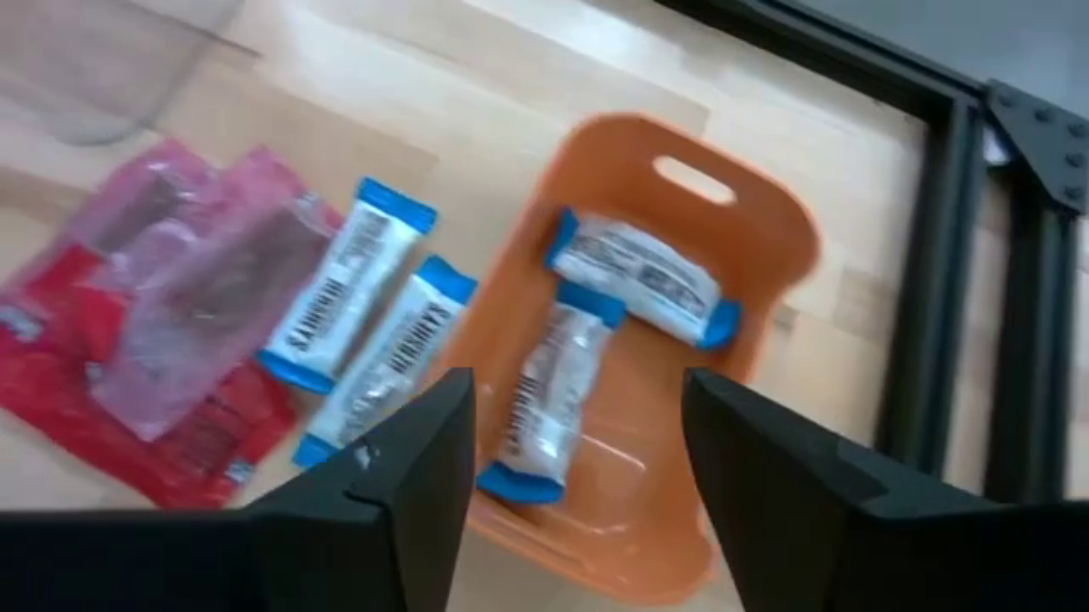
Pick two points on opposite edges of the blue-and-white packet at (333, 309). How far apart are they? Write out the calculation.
True size: about 8.6 cm
Endpoints: (291, 381), (402, 196)
Size in the image = sqrt((402 - 291)^2 + (381 - 196)^2) = 216 px
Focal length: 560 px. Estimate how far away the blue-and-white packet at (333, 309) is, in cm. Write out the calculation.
Depth = focal length * true size / size in the image = 560 * 8.6 / 216 = 22.3 cm
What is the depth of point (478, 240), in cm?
24.6
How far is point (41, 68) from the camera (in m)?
0.24
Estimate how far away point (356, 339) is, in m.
0.22
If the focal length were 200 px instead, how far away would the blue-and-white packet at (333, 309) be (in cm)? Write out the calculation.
Depth = focal length * true size / size in the image = 200 * 8.6 / 216 = 8.0 cm
